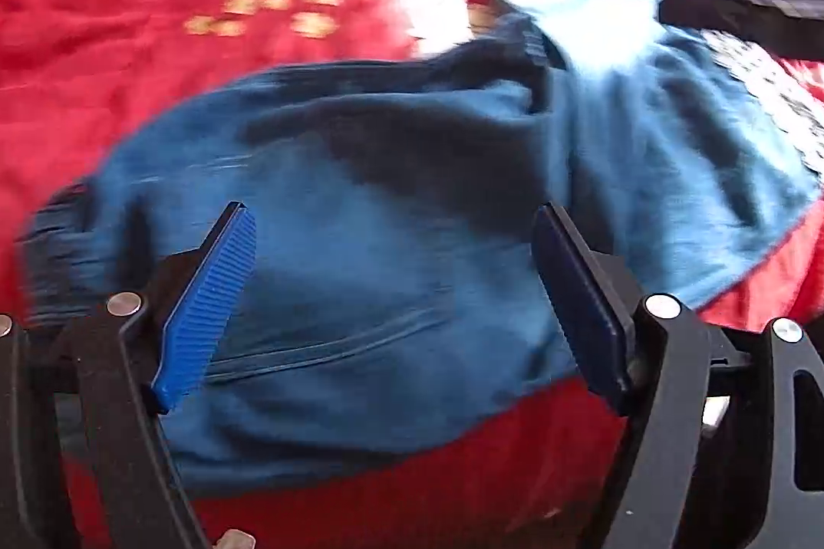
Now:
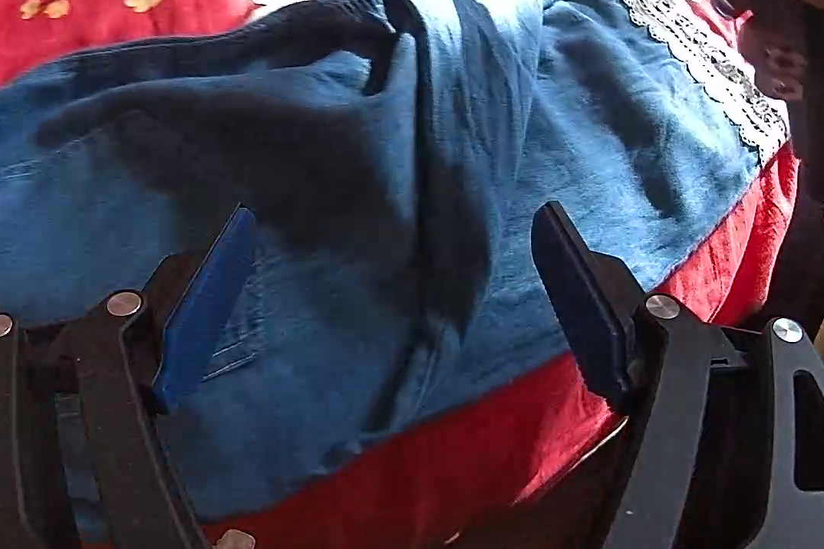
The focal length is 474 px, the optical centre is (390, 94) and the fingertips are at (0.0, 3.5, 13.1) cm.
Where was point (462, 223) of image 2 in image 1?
[598, 220]
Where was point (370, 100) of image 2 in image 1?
[536, 118]
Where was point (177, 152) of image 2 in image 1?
[381, 153]
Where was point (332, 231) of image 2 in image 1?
[503, 220]
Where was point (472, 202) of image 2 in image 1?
[606, 203]
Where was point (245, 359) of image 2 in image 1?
[436, 320]
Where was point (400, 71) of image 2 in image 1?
[556, 97]
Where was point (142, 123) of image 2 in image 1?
[349, 127]
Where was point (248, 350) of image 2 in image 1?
[439, 312]
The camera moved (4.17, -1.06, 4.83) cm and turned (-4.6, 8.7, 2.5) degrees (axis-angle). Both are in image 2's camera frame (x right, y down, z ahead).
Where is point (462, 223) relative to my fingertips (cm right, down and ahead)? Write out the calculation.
In image 1: (598, 220)
Lens distortion: too large to triangulate
Estimated depth ≈ 17.3 cm
Right of the camera ≈ 2.7 cm
Down from the camera ≈ 4.9 cm
From the fingertips = (right, down, depth) − fingertips = (2.7, 4.9, 17.3) − (0.0, 3.5, 13.1) = (2.7, 1.4, 4.2) cm
Between the fingers? no
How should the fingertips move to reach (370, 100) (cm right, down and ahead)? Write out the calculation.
In image 1: (536, 118)
Lens distortion: small
Without the rotation = (536, 118) rotated by (4.6, -8.7, -2.5) degrees = (460, 75)
Shift in x = 460 − 370 = 90 px
Pixels from centre = 460 − 390 = 70 px
Depth = (focal length × move right − pixels from centre × move ahead) / shift = (474 × 4.17 − 70 × 4.83) / 90 = (1976.58 − 338.1) / 90 = 1638.48 / 90 = 18.2 cm
Right of the camera = (x − centre x) × depth / focal length = (370 − 390) × 18.2 / 474 = -0.8 cm
Down from the camera = (y − centre y) × depth / focal length = (100 − 94) × 18.2 / 474 = 0.2 cm
From the fingertips = (right, down, depth) − fingertips = (-0.8, 0.2, 18.2) − (0.0, 3.5, 13.1) = (-0.8, -3.3, 5.1) cm
Between the fingers? no
